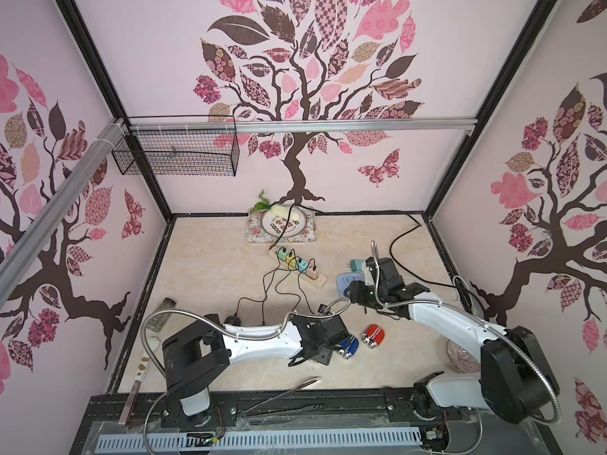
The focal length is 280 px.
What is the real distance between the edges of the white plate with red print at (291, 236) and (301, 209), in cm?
13.8
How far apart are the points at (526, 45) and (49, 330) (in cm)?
143.9
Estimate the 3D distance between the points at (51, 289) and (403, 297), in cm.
82.6
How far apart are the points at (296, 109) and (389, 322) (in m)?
0.778
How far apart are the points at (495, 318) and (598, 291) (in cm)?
33.1
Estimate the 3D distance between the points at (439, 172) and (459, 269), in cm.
40.6
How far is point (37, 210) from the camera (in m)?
0.615
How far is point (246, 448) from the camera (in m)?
0.701
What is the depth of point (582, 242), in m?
0.633
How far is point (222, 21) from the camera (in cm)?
72.8
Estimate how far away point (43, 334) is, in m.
0.634
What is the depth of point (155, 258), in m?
1.140
